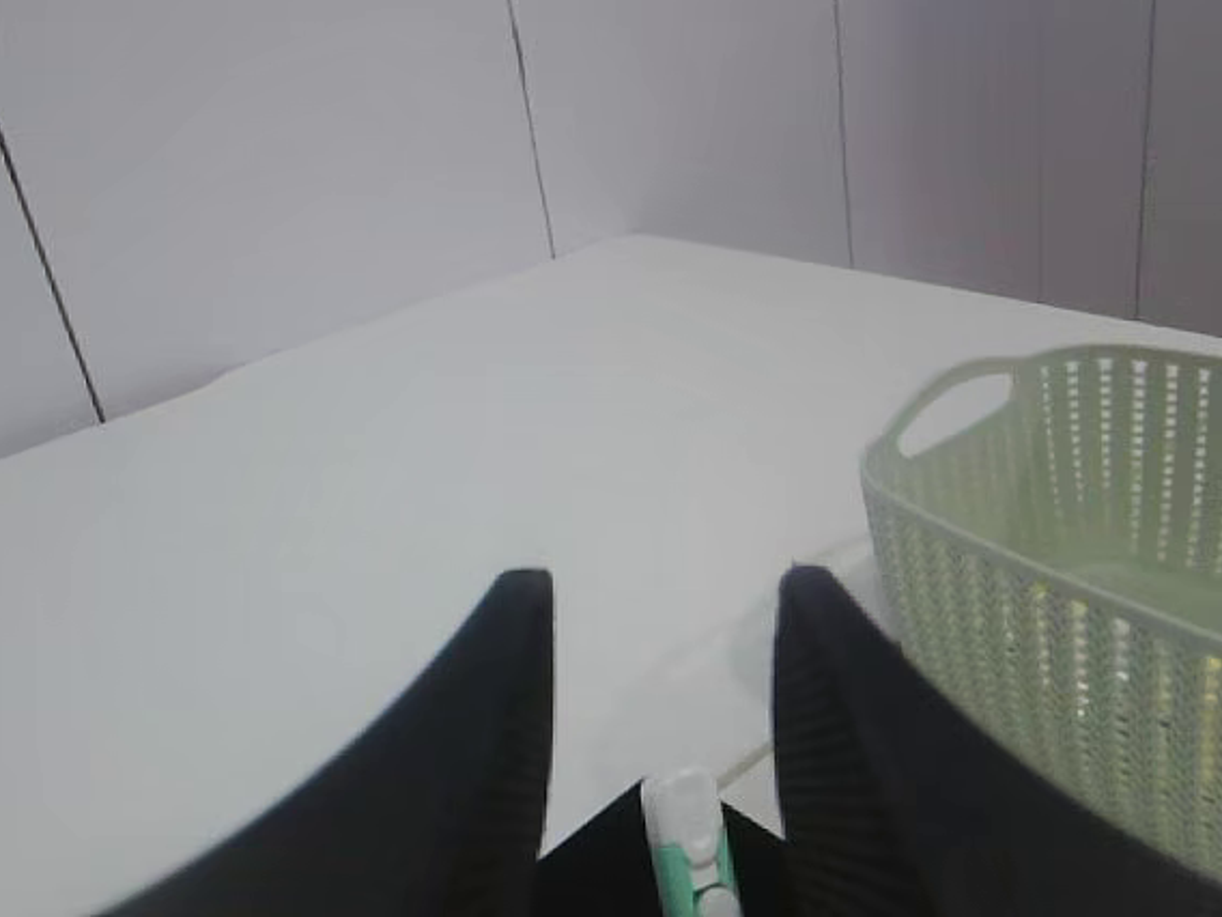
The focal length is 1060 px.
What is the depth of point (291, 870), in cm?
6.5
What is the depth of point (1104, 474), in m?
0.428
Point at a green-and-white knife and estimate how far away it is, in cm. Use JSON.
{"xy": [683, 840], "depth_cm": 20.3}
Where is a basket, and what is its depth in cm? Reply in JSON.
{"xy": [1115, 573], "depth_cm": 42.9}
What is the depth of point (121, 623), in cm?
50.6
